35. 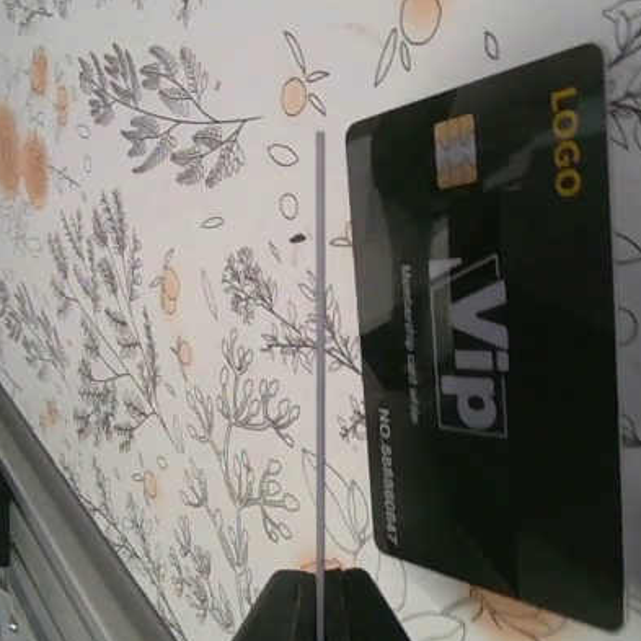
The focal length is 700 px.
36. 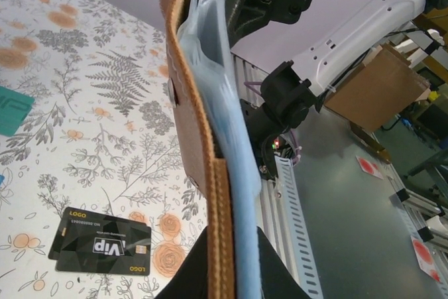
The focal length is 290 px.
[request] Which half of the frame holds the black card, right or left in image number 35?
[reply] right
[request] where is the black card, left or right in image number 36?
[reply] left
